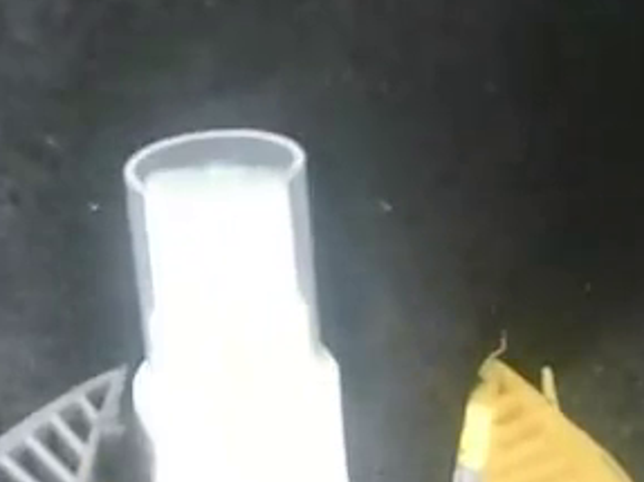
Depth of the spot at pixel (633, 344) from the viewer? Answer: 125 mm
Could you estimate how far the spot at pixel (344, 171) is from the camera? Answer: 111 mm
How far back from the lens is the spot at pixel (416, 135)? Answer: 110 mm
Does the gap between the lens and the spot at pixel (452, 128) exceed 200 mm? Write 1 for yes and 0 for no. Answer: 0
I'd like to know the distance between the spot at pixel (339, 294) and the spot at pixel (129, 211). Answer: 26 mm
